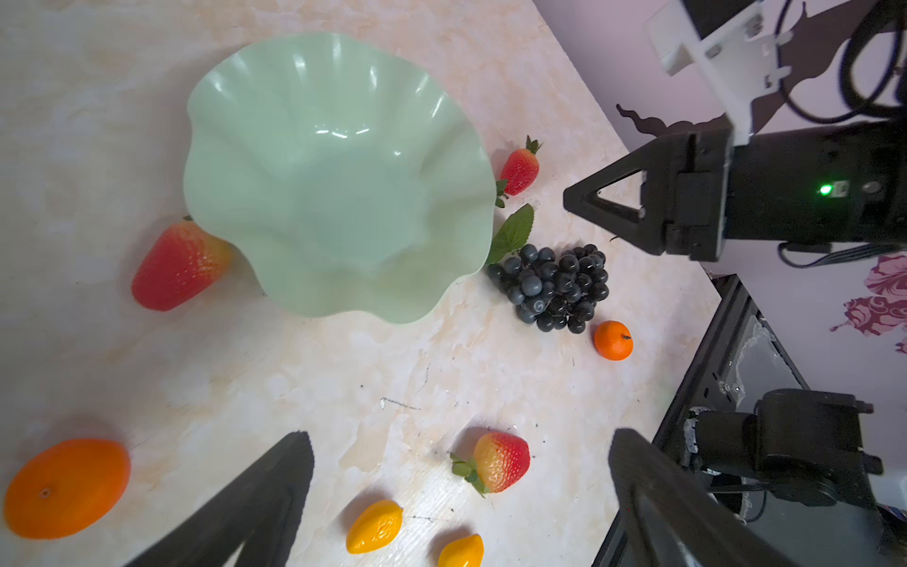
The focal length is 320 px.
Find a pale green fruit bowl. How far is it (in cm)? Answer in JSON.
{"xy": [341, 178], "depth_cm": 29.5}
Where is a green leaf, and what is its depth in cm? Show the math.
Position in the image: (511, 237)
Edge pixels: (493, 262), (532, 208)
Apparent size = √((532 - 493)² + (262 - 208)²) = 67 px
Physical size ≈ 6.5 cm
Depth = focal length × physical size / apparent size = 320 × 6.5 / 67 = 31.0 cm
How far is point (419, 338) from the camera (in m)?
0.29
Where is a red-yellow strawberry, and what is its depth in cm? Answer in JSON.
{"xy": [187, 261], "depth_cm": 20.3}
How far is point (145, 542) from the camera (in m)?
0.18
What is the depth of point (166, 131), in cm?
24.5
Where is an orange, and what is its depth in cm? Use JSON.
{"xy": [612, 333], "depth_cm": 36.0}
